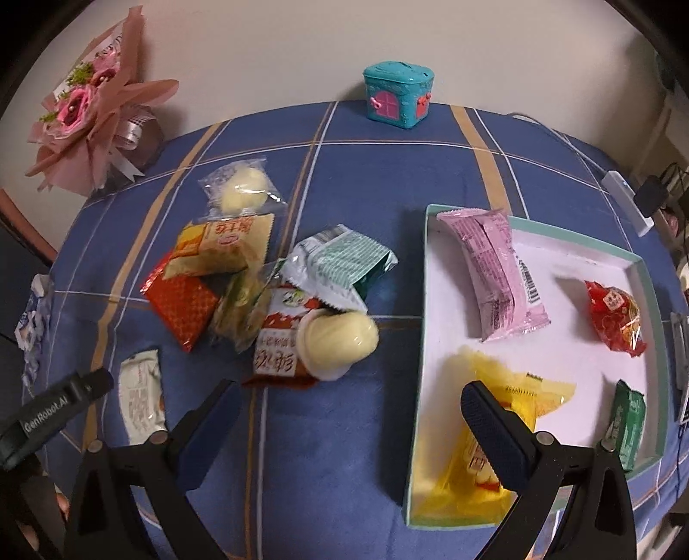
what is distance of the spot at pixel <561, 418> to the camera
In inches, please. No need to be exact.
Approximately 6 in.

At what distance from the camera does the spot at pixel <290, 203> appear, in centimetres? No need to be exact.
Somewhere near 25 cm.

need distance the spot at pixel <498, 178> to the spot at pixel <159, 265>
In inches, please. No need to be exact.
Around 15 in.

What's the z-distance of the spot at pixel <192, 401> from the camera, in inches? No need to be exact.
I'd say 7 in.

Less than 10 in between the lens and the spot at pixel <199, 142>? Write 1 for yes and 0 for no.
0

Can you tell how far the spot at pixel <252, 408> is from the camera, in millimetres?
The depth is 174 mm.

